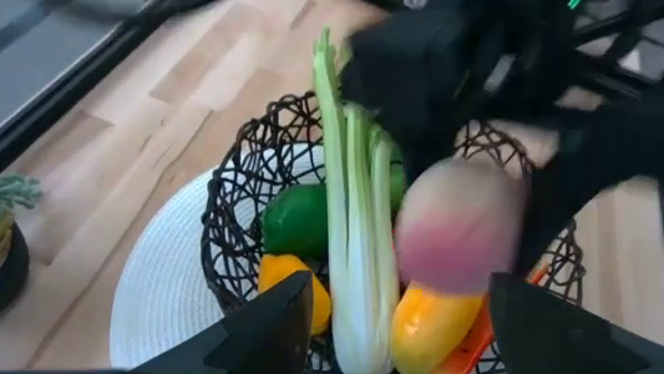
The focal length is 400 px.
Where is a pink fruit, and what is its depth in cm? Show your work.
Position in the image: (459, 223)
Opposite edges: (449, 293), (467, 159)
Apparent size = √((467 - 449)² + (293 - 159)²) = 135 px
True size ≈ 5.8 cm
Depth = focal length × true size / apparent size = 400 × 5.8 / 135 = 17.2 cm
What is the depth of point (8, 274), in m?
0.305
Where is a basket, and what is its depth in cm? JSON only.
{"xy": [233, 188], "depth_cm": 32.8}
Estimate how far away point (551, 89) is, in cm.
16.6
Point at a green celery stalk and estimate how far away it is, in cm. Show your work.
Position in the image: (356, 239)
Opposite edges: (327, 207), (391, 202)
Apparent size = √((391 - 327)² + (207 - 202)²) = 64 px
True size ≈ 5.2 cm
Depth = focal length × true size / apparent size = 400 × 5.2 / 64 = 32.5 cm
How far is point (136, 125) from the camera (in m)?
0.434
